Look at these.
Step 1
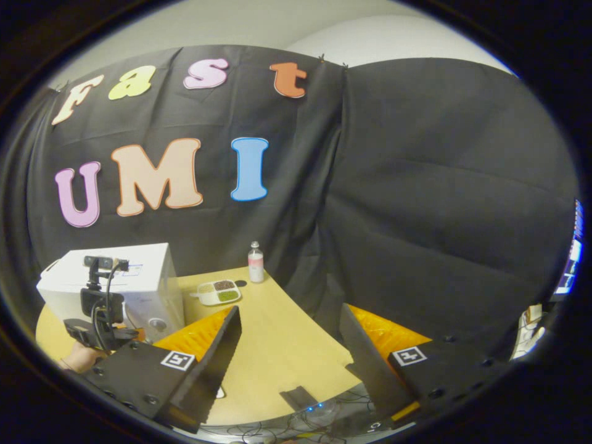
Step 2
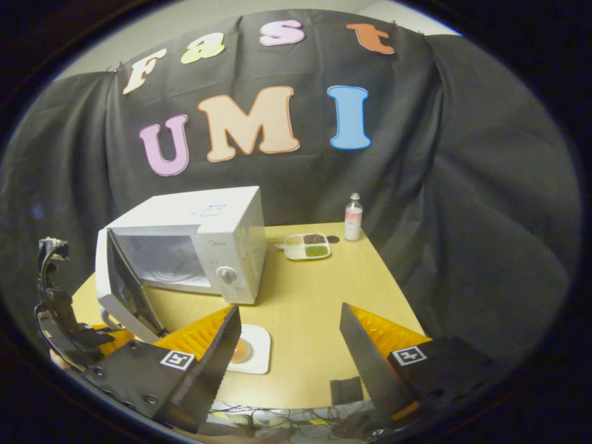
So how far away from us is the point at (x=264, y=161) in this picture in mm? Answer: 692
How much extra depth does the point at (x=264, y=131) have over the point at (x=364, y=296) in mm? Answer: 203
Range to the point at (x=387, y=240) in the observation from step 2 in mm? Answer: 851
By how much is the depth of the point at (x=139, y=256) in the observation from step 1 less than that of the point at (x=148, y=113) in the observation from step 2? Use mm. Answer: 141
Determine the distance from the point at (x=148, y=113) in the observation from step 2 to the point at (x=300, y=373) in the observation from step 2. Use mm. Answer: 1127
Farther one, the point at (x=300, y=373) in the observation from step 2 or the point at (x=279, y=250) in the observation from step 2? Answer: point at (x=279, y=250) in the observation from step 2
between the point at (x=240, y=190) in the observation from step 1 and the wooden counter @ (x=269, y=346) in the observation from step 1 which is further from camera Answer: point at (x=240, y=190) in the observation from step 1
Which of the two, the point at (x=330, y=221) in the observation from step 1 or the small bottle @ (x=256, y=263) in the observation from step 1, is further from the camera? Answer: point at (x=330, y=221) in the observation from step 1
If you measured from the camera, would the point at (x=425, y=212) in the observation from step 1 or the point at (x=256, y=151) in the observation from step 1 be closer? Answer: point at (x=425, y=212) in the observation from step 1
